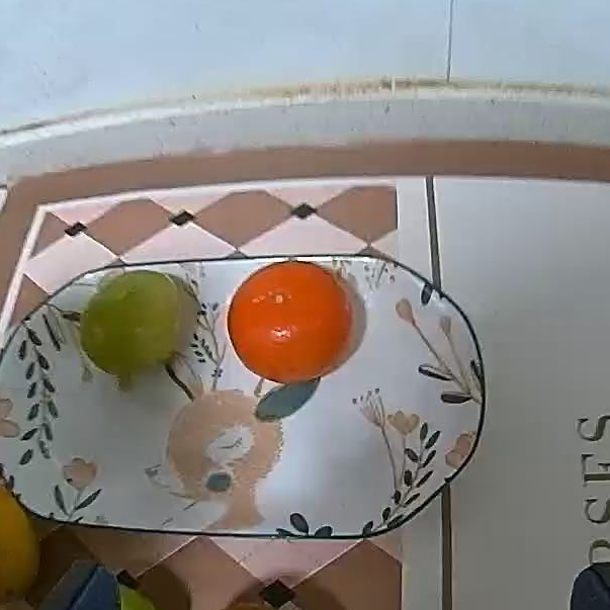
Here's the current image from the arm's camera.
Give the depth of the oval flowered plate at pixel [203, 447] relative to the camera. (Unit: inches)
12.8 inches
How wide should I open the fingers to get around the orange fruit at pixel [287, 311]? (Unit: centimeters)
6.1 centimeters
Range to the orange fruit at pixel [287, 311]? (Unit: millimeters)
298 millimeters
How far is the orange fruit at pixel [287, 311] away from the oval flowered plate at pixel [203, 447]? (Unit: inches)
3.4 inches
